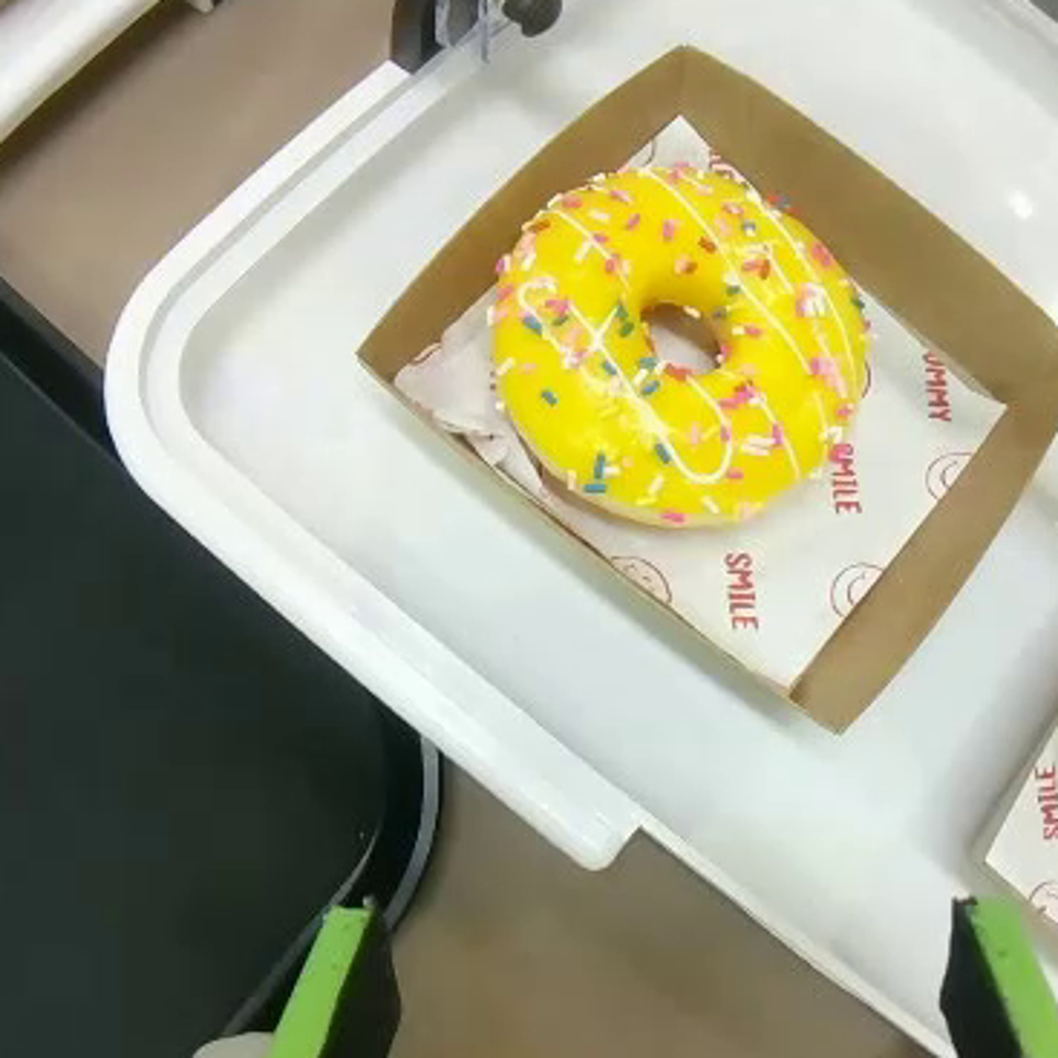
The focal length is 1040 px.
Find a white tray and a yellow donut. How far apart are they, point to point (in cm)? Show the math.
White tray: pixel (255, 425), depth ≈ 24.5 cm
Yellow donut: pixel (658, 439), depth ≈ 23.1 cm
Difference in the image plane ≈ 10.0 cm
Depth difference = 24.5 - 23.1 = 1.4 cm
Straight-line distance = sqrt(difference in the image plane^2 + depth difference^2) = sqrt(10.0^2 + 1.4^2) = 10.1 cm
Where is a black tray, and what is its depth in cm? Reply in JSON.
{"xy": [41, 797], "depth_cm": 23.3}
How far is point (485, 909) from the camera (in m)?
0.246
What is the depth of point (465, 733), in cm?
22.6
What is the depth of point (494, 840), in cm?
24.9
